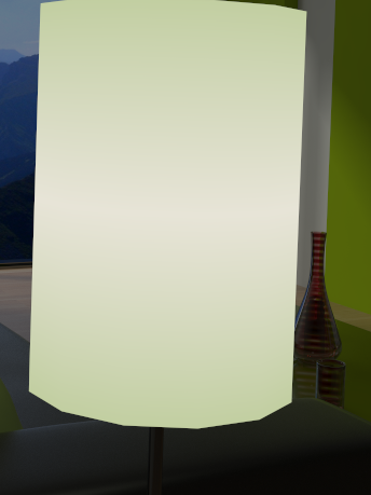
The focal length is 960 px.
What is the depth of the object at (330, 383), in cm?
250.6
